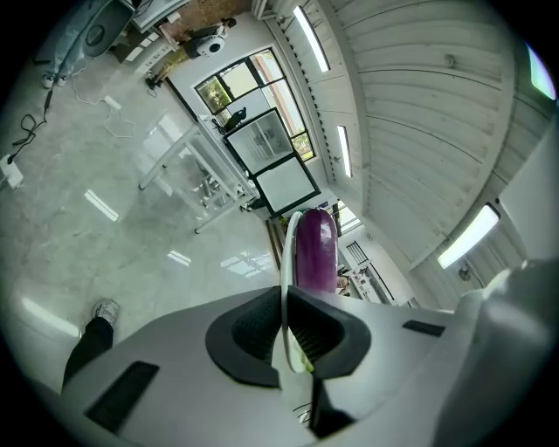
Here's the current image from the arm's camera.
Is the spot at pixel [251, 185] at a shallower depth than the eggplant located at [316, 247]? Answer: no
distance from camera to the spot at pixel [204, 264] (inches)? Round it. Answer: 46 inches
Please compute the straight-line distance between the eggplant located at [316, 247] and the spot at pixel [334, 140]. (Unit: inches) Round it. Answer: 162 inches
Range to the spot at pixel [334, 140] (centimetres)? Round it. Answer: 319 centimetres
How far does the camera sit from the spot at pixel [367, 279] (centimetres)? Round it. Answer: 236 centimetres
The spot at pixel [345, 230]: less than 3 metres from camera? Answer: no
